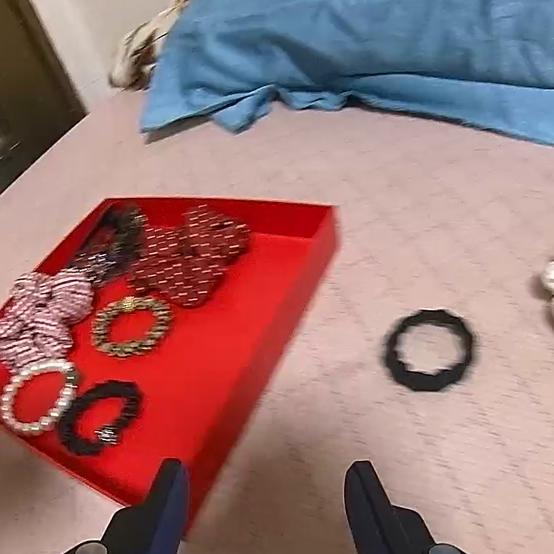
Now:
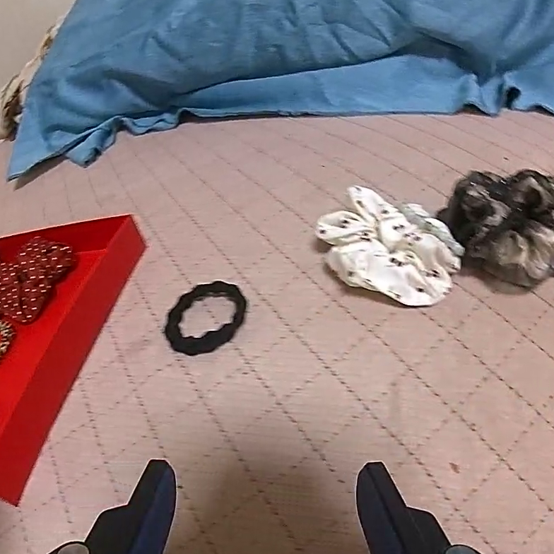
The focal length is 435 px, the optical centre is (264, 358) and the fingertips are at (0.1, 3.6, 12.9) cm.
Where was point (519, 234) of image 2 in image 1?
out of view
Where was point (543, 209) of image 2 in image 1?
out of view
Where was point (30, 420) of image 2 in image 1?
[207, 436]
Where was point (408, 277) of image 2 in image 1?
out of view
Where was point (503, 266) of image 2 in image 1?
out of view
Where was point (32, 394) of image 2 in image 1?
[211, 403]
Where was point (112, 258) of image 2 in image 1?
[318, 253]
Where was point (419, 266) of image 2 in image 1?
out of view
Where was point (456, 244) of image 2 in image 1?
out of view
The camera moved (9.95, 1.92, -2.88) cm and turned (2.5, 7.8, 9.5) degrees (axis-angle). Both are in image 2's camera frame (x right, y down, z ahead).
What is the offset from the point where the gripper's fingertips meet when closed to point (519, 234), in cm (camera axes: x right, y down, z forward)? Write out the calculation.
Match in image 1: out of view, so can't triangulate
Estimated depth: about 22.1 cm
Right of the camera: about 15.3 cm
Down from the camera: about -7.4 cm
Offset = (right, down, depth) - fingertips = (15.3, -7.4, 22.1) - (0.1, 3.6, 12.9) = (15.2, -11.0, 9.2) cm
Between the fingers? no
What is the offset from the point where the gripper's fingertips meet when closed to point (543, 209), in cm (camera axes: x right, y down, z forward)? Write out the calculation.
Match in image 1: out of view, so can't triangulate
Estimated depth: about 22.0 cm
Right of the camera: about 17.4 cm
Down from the camera: about -9.3 cm
Offset = (right, down, depth) - fingertips = (17.4, -9.3, 22.0) - (0.1, 3.6, 12.9) = (17.3, -12.9, 9.1) cm
Between the fingers? no
